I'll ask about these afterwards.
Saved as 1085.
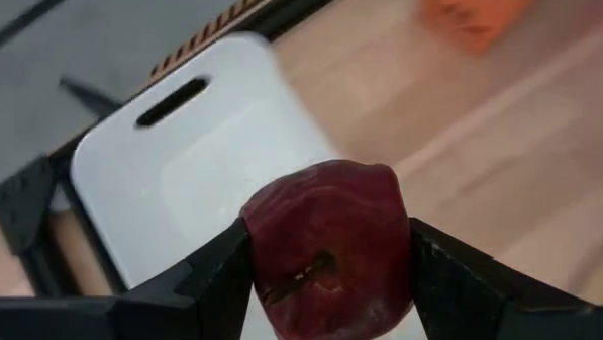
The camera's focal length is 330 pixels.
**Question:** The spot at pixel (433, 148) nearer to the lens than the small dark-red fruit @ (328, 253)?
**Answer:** nope

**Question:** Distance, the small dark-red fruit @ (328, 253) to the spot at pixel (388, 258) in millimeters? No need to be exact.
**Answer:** 18

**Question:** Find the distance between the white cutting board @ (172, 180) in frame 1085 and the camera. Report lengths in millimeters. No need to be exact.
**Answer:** 266

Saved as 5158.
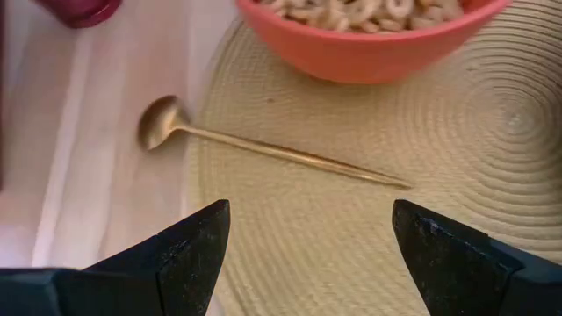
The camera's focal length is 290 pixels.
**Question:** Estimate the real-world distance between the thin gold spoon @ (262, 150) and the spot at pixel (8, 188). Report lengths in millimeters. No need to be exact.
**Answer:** 185

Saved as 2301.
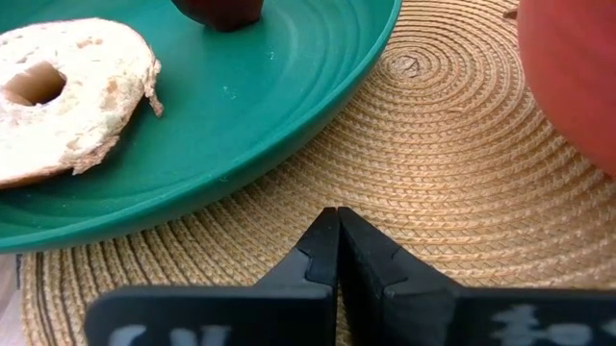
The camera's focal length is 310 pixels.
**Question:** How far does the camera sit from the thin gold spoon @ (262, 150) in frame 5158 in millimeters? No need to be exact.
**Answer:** 181

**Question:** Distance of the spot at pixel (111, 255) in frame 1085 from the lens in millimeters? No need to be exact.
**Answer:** 263

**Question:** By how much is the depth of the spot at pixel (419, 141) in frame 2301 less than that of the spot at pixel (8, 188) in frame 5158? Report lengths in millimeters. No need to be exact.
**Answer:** 80

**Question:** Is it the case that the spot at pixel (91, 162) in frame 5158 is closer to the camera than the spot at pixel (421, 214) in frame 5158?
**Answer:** nope

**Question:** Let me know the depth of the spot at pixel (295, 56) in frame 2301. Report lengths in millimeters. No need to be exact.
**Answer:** 151

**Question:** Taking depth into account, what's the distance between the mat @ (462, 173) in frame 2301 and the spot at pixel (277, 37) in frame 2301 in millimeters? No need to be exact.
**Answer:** 114

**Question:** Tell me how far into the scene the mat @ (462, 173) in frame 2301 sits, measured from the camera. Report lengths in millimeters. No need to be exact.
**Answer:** 108

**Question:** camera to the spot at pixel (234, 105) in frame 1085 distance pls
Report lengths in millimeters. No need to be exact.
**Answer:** 273

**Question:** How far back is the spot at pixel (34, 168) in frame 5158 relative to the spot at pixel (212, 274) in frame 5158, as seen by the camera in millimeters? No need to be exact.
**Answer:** 113

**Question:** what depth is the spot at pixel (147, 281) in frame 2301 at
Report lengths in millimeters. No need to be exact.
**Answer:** 104

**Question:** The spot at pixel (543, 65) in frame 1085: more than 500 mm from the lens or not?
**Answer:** nope

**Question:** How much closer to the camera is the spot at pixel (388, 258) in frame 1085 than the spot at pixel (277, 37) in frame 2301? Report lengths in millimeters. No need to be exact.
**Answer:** 67

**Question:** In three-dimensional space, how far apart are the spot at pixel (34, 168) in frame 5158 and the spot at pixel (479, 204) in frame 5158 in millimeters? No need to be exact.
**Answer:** 291

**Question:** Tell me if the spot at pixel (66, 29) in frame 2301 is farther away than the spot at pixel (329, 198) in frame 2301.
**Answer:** yep

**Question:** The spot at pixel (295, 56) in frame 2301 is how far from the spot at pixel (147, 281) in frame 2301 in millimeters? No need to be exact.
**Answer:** 115

